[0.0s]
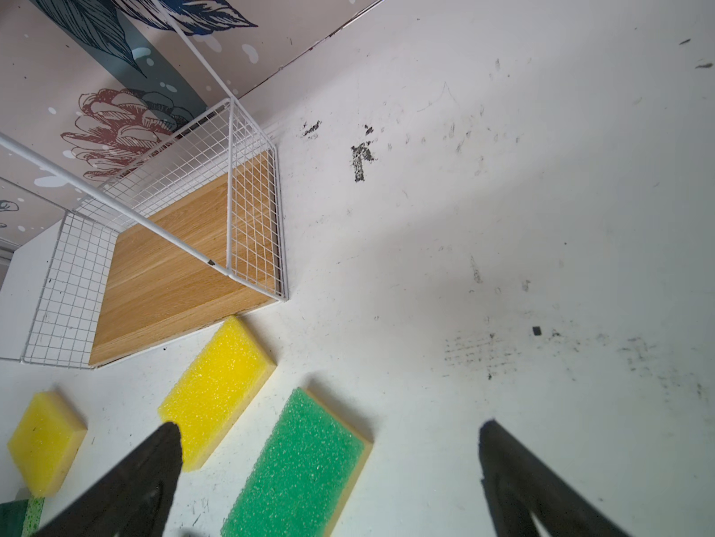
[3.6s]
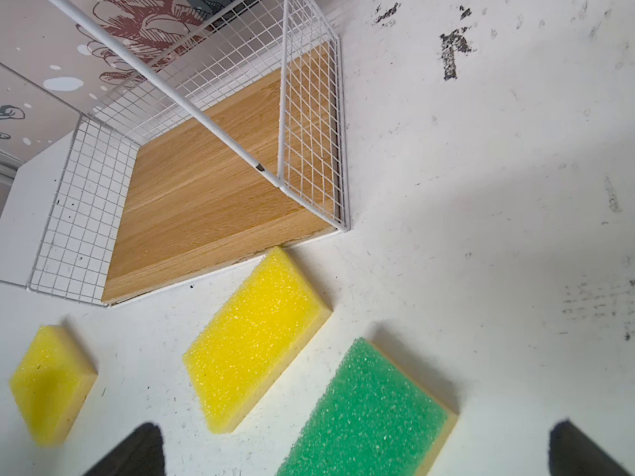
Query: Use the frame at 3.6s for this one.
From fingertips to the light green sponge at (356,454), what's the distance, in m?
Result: Around 0.141 meters
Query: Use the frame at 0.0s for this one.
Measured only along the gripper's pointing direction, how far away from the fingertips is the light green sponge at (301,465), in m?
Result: Around 0.072 meters
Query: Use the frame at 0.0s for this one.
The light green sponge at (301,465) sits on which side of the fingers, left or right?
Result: Left
